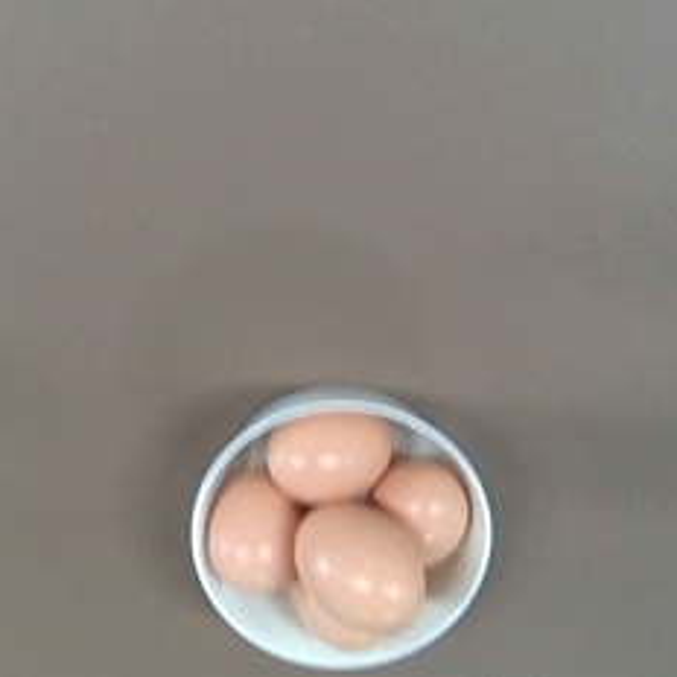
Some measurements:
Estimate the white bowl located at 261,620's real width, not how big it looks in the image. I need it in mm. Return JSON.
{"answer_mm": 116}
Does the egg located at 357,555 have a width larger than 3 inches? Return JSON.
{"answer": false}
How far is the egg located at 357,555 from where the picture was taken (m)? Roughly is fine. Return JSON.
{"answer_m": 0.42}
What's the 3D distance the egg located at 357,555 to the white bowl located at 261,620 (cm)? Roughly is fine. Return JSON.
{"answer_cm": 7}
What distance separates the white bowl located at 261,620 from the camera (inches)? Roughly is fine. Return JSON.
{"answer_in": 18}
